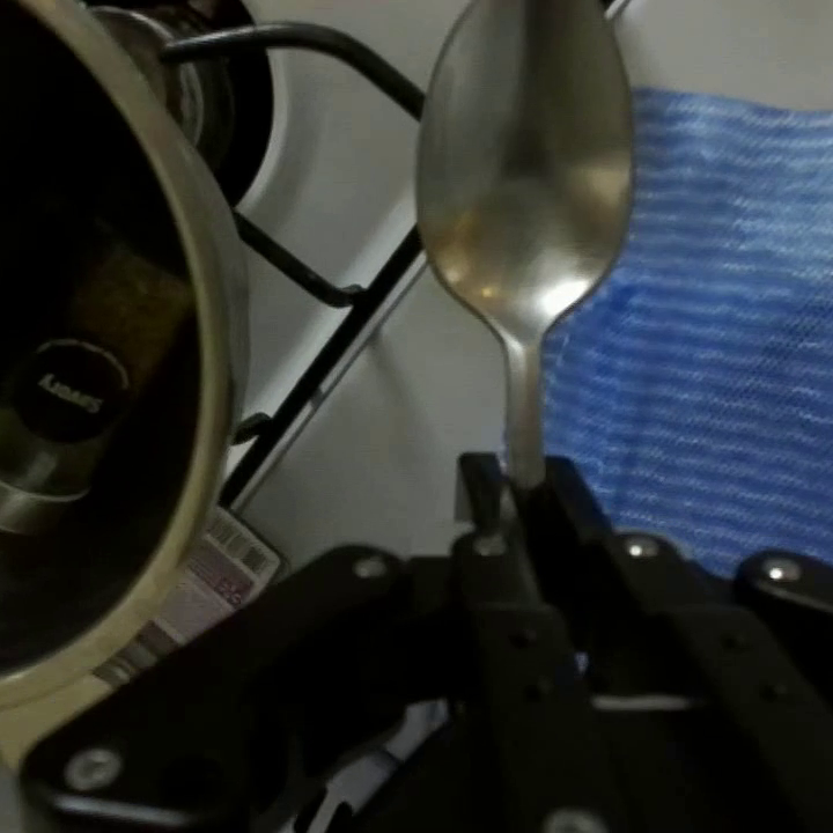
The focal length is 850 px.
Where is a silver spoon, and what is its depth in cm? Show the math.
Position in the image: (526, 208)
Edges: (424, 244), (623, 244)
Size in pixels = 623 - 424 = 199 px
True size ~ 3.8 cm
Depth = focal length * true size / size in pixels = 850 * 3.8 / 199 = 16.2 cm
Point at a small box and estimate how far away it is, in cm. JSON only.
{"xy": [219, 562], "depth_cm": 27.0}
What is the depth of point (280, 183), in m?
0.295
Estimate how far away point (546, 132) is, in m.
0.162
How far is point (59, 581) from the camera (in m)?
0.227
